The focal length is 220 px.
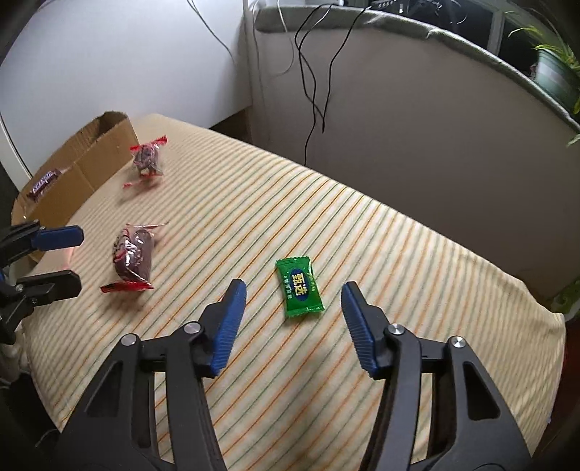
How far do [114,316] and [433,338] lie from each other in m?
0.26

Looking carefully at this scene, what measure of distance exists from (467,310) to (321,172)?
0.56 meters

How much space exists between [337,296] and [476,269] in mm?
136

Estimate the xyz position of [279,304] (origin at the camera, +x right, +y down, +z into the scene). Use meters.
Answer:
(-0.009, 0.053, 0.151)

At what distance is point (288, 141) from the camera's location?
63.8 cm

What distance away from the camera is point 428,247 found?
170 millimetres

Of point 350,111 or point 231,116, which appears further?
point 231,116

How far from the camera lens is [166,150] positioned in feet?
0.89

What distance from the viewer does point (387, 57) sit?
1.008 ft

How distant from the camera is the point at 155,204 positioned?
20.8 centimetres

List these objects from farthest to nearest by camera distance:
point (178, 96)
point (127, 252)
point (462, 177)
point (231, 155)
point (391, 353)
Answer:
1. point (178, 96)
2. point (462, 177)
3. point (231, 155)
4. point (127, 252)
5. point (391, 353)

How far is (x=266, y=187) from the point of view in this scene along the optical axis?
21.7cm

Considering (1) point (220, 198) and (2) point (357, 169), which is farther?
(2) point (357, 169)

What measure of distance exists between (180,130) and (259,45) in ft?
1.22

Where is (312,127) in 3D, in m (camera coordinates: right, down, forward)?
(0.055, -0.271, 0.552)

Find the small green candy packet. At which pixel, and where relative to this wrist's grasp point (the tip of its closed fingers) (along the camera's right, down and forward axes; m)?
[299,286], offset (0.004, 0.004, 0.023)

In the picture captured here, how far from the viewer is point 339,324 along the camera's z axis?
0.459 feet

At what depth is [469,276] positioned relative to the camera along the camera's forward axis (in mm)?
148
